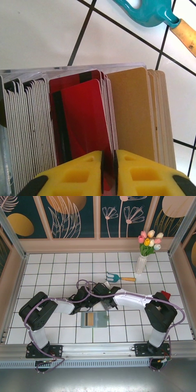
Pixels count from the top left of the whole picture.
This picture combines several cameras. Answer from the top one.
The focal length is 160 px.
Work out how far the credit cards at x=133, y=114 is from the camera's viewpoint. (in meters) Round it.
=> 0.10 meters
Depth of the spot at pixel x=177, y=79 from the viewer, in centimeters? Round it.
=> 21 centimeters
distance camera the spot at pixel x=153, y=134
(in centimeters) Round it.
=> 9 centimeters
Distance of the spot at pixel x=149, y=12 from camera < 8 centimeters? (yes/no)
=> no
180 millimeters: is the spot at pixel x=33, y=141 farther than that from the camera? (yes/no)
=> no
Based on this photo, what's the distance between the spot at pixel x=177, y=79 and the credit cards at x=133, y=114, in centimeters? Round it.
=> 15 centimeters
